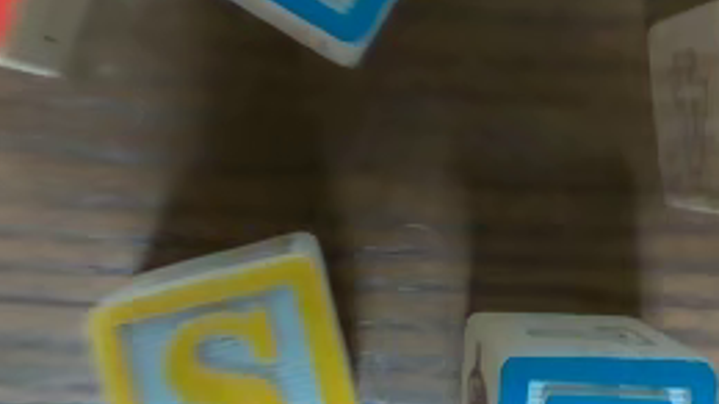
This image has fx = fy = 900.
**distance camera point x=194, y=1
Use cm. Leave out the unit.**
14.3

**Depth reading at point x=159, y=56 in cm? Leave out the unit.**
14.4

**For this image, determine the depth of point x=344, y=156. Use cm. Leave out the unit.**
14.6

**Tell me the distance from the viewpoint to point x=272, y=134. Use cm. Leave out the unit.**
14.5

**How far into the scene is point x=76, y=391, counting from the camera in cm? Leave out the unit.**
14.6

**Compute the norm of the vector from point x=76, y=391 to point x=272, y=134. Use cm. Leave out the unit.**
5.2

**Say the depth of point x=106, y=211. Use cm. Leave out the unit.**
14.5

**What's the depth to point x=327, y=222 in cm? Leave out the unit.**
14.6

